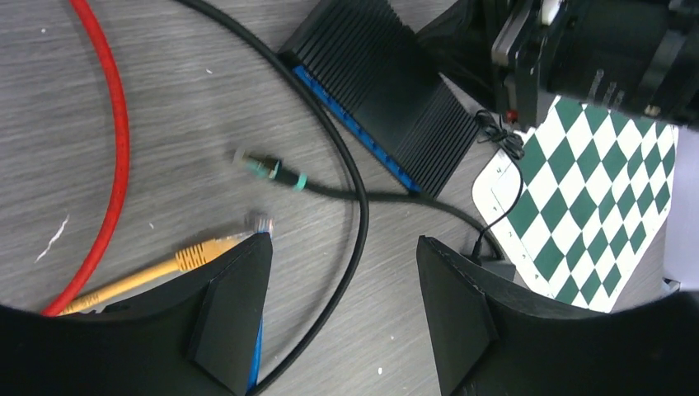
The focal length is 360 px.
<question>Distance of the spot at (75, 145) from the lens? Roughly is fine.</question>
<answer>17 cm.</answer>
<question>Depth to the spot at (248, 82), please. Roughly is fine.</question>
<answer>20 cm.</answer>
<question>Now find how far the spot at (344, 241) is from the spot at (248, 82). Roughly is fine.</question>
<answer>12 cm.</answer>
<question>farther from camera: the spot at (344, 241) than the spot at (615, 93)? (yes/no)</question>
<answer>Yes.</answer>
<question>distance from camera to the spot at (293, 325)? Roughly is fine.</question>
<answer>24 cm.</answer>
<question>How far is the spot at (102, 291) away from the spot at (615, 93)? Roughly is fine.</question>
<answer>25 cm.</answer>
